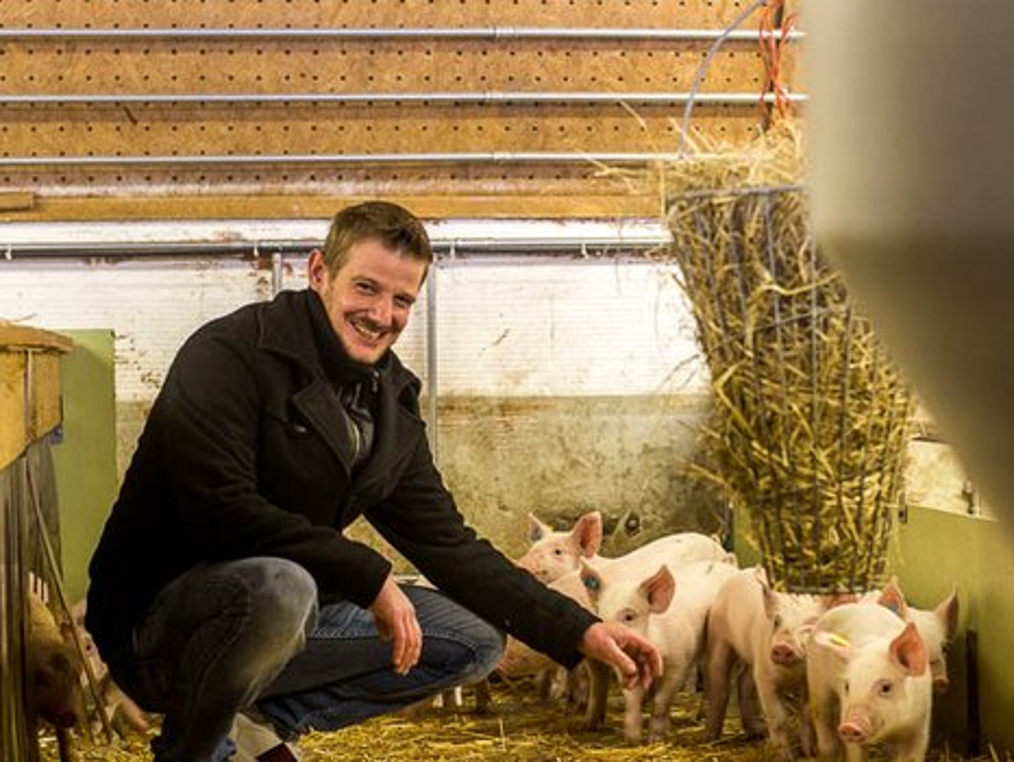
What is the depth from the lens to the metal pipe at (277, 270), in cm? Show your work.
Edge pixels: (276, 251), (276, 295)
Actual size parallel to the image plane ≈ 15.9 cm
Size in the image = 295 - 251 = 44 px
Focal length ≈ 1700 px
Depth = focal length · actual size / size in the image = 1700 · 15.9 / 44 = 614.3 cm
